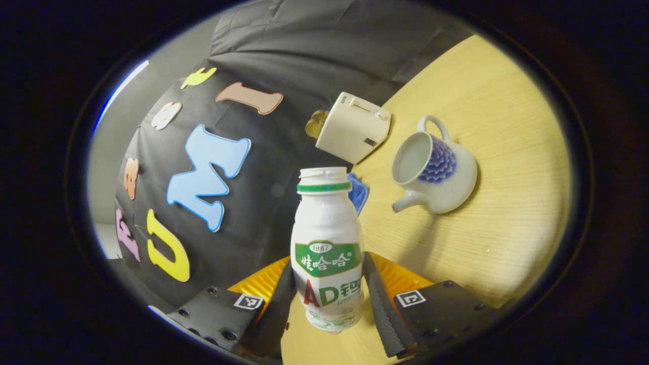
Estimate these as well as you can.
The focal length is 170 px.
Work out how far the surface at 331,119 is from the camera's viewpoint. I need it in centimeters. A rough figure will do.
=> 36 centimeters
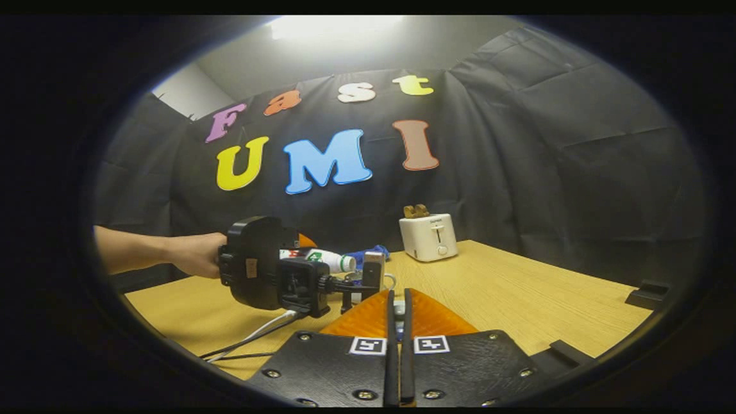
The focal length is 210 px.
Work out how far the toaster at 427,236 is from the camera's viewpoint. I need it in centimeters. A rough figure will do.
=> 55 centimeters
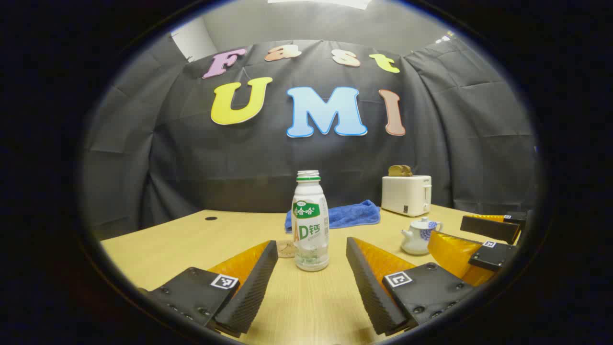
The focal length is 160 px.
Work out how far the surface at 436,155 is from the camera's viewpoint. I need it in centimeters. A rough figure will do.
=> 70 centimeters
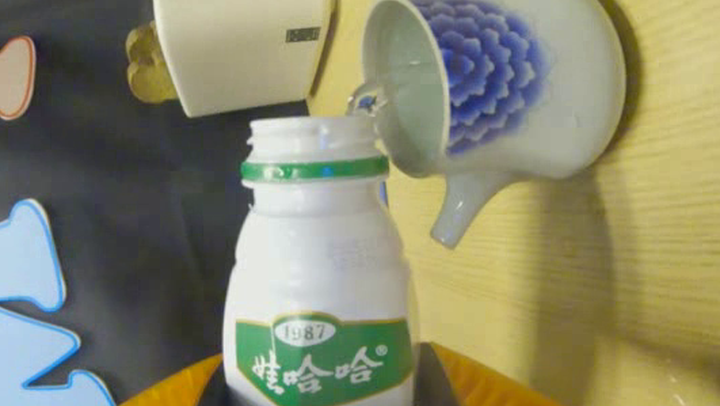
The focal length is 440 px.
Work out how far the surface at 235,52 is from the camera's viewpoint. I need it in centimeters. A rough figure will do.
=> 36 centimeters
